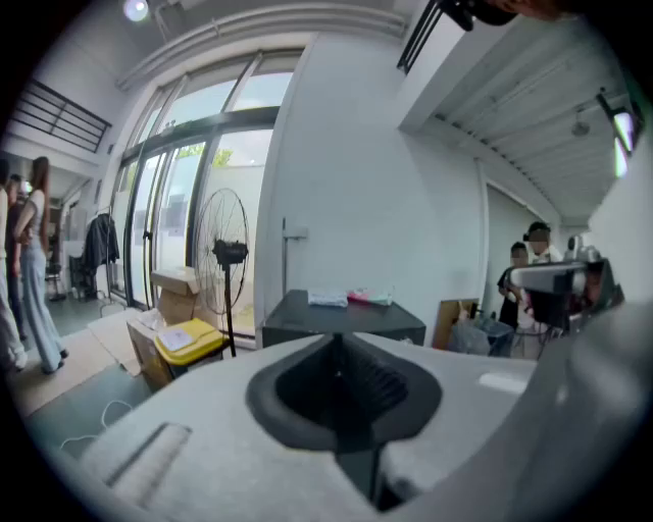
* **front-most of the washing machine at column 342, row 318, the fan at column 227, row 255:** the washing machine
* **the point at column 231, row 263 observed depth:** 91.4 centimetres
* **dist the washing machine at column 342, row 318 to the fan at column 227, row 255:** 81.0 centimetres
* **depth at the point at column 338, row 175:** 116.4 centimetres
